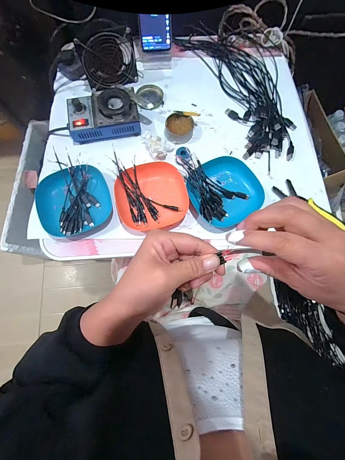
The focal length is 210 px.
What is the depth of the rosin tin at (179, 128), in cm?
48.7
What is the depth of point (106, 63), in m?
0.463
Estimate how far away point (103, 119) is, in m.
0.442
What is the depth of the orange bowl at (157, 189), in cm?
43.7
